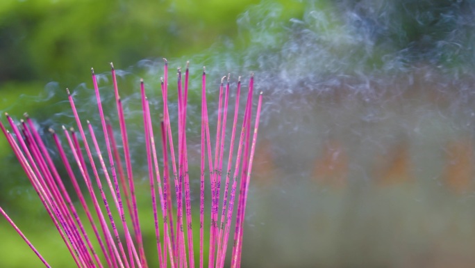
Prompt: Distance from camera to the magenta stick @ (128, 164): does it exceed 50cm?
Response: yes

